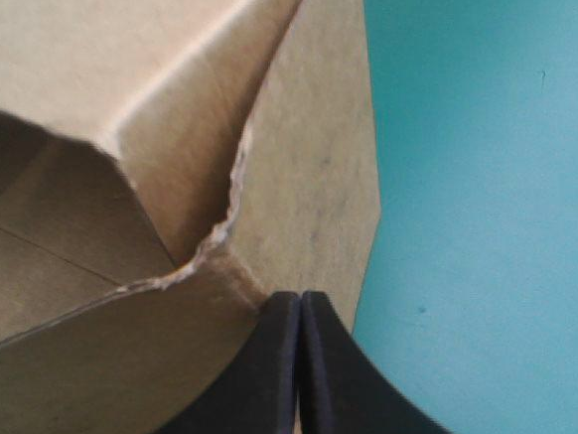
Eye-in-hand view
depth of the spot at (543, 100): 29 centimetres
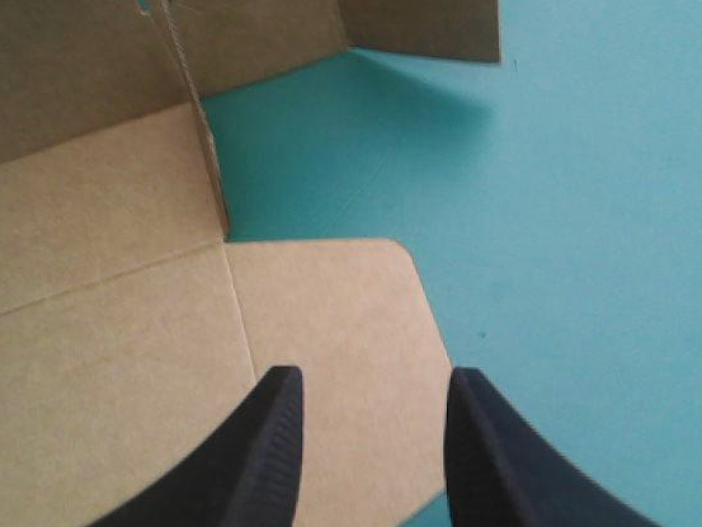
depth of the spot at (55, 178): 38 centimetres
